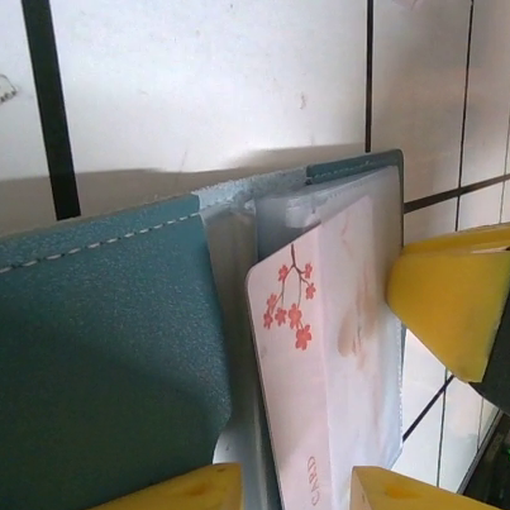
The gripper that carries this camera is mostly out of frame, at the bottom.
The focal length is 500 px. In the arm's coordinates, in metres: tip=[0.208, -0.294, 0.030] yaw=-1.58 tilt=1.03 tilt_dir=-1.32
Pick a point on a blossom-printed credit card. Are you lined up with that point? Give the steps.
Blossom-printed credit card: pixel (323, 322)
Spot straight below the gripper: (265, 477)
Offset right in the image ≈ 0.022 m
Offset up in the image ≈ 0.026 m
Image right, in the arm's axes = (cos(yaw), sin(yaw)) = (cos(-1.58), sin(-1.58)) = (-0.009, -1.000)
Image up, in the arm's axes = (-sin(yaw), cos(yaw)) = (1.000, -0.009)
Move = offset right × image right + offset up × image up = 0.022 × (-0.009, -1.000) + 0.026 × (1.000, -0.009) = (0.026, -0.022) m
Target = tip + move = (0.208, -0.294) + (0.026, -0.022) = (0.234, -0.316) m
Length of the move = √(0.026² + (-0.022)²) = 0.034 m
Lined up (within 0.02 m)? 0.034 ≥ 0.02, so no
